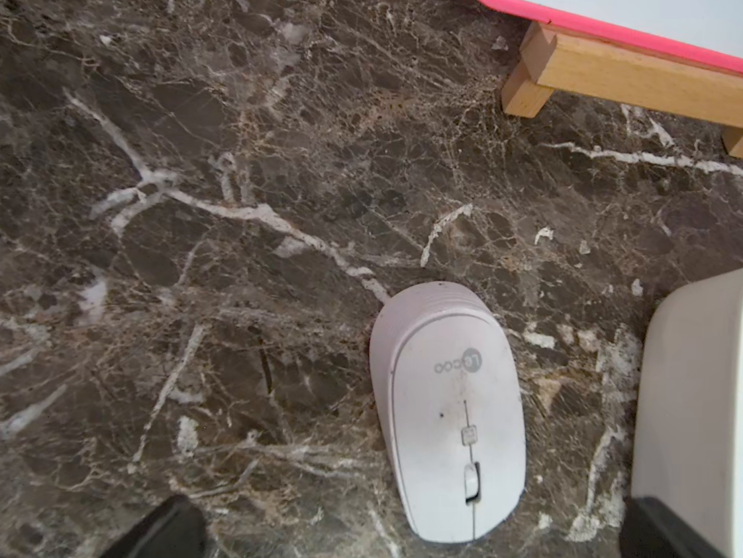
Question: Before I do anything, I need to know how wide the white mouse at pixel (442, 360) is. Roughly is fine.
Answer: roughly 57 mm

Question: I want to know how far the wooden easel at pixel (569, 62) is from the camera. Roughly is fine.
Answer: About 182 mm from the camera.

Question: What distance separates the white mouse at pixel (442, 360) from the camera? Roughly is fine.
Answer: Around 170 mm.

